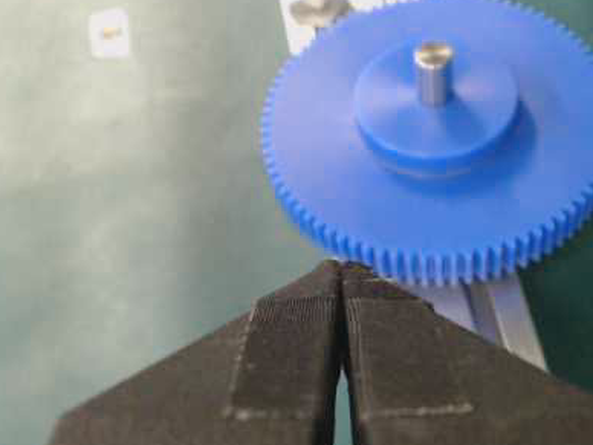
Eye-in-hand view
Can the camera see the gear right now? yep
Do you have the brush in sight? nope
